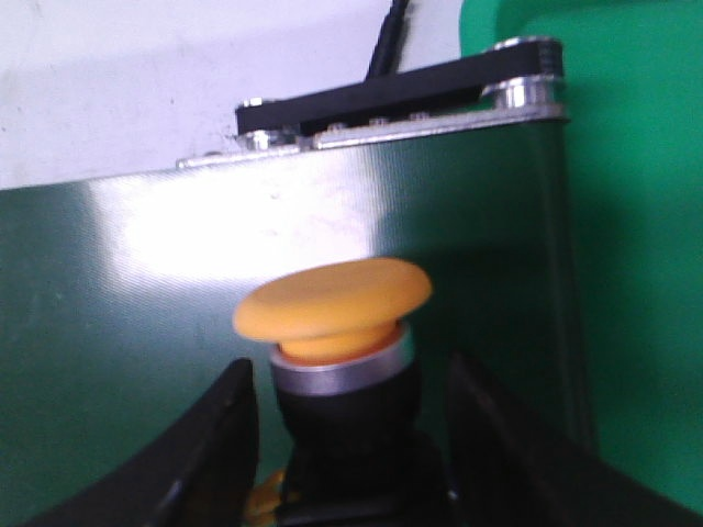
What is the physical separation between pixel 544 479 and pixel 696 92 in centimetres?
22.8

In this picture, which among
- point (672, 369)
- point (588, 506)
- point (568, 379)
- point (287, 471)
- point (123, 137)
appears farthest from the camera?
point (123, 137)

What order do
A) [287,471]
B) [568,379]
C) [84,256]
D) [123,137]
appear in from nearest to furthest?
[287,471]
[568,379]
[84,256]
[123,137]

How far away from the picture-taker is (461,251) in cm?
18.0

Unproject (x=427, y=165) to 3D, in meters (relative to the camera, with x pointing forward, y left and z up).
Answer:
(0.182, -0.027, 0.029)

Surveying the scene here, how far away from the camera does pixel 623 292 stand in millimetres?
236

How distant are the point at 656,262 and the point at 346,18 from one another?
0.581ft

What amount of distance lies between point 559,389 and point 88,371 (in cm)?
16.5

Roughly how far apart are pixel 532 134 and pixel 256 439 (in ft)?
0.45

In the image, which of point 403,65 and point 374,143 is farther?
point 403,65

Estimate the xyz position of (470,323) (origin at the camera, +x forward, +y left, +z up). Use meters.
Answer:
(0.179, -0.041, -0.024)

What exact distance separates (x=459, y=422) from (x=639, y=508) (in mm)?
28

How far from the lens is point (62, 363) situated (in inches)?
7.88

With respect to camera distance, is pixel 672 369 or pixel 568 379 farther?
pixel 672 369

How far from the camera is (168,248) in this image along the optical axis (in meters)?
0.20

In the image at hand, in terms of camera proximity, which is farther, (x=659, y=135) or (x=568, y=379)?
(x=659, y=135)

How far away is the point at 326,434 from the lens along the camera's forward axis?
97 mm

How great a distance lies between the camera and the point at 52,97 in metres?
0.28

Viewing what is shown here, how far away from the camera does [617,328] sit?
9.28 inches

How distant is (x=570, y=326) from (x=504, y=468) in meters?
0.12

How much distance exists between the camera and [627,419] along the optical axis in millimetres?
235

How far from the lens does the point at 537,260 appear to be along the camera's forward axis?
17.7 centimetres

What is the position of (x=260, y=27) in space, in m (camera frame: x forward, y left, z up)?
(0.263, 0.042, 0.108)
